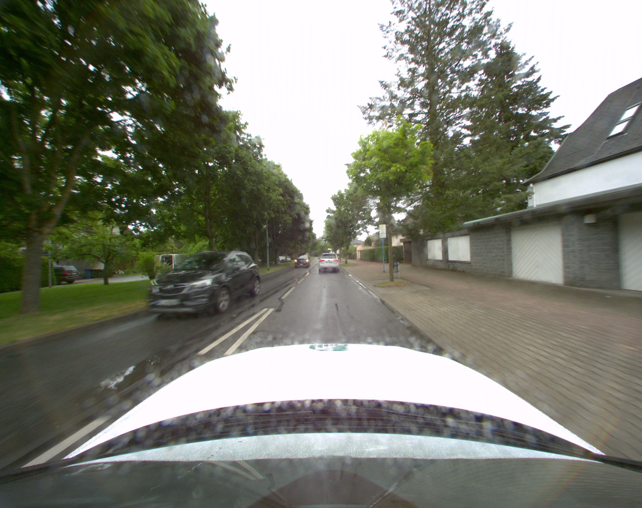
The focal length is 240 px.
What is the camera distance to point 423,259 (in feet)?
60.6

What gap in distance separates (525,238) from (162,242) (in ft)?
59.3

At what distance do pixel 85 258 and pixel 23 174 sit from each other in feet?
45.6

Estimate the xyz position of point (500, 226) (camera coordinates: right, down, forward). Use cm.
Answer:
(740, -107, 1015)

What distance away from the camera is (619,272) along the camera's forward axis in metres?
6.70

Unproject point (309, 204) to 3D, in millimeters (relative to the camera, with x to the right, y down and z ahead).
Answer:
(-2501, -7433, 37888)

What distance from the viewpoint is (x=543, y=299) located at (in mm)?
6023

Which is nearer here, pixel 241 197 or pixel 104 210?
pixel 104 210

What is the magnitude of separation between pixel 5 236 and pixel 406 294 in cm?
1151

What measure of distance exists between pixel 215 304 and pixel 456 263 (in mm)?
12816

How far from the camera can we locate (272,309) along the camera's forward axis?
6.48m

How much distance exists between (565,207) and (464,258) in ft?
20.8

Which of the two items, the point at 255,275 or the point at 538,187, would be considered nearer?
the point at 255,275

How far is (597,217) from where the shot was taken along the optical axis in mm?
6859

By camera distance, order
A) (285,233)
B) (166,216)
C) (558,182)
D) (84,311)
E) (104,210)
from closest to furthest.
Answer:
(84,311), (104,210), (558,182), (166,216), (285,233)

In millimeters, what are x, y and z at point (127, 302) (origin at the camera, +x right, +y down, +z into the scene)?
(-6215, 1548, 7548)

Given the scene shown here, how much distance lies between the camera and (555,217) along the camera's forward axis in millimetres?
7740

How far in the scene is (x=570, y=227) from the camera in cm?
726

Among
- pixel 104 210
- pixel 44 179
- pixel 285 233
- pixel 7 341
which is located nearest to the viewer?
pixel 7 341

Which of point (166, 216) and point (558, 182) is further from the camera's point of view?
point (166, 216)

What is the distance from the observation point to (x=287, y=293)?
9.30 metres

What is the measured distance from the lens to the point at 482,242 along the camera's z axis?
11.4m

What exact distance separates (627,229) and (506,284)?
10.4 ft
